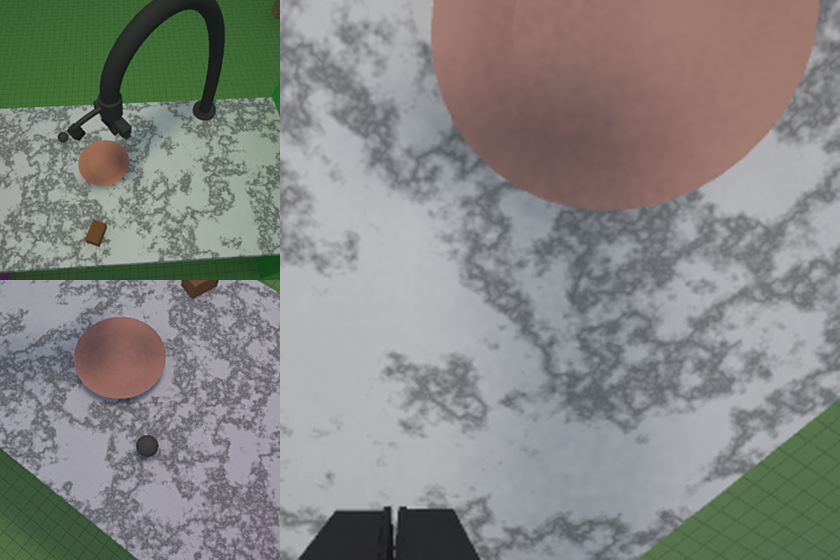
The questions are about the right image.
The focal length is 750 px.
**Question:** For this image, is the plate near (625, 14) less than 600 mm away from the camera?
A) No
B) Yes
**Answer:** B

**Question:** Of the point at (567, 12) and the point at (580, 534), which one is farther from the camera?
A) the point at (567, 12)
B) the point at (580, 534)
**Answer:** B

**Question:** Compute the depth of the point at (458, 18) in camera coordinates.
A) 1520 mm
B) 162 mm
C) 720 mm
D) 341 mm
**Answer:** D

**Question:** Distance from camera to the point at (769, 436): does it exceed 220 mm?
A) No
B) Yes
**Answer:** B

